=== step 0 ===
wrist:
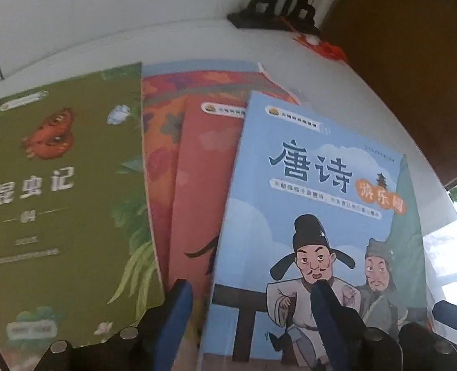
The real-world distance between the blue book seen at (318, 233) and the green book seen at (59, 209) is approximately 6.1 inches.
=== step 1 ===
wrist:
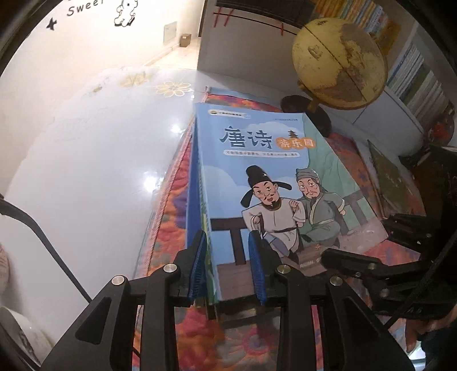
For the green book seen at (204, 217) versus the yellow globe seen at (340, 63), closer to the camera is the green book.
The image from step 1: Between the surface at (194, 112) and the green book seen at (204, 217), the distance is 8.4 inches.
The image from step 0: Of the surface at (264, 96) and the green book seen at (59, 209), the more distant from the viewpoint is the surface at (264, 96).
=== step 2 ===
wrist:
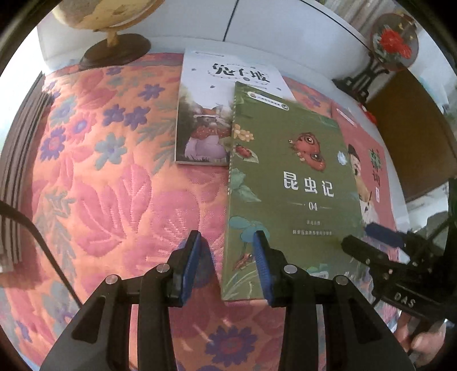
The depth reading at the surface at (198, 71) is 7.4 inches.
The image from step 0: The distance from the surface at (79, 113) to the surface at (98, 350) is 6.5 inches.
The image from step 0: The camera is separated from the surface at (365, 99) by 11.1 inches.
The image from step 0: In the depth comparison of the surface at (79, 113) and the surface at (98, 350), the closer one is the surface at (98, 350).
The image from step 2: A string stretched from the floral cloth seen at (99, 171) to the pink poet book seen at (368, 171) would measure 13.8 inches.
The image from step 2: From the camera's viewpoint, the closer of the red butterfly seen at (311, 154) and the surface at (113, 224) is the surface at (113, 224).
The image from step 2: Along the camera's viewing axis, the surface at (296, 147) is 6.7 inches out.
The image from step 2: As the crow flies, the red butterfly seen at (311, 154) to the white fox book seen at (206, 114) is 4.7 inches.
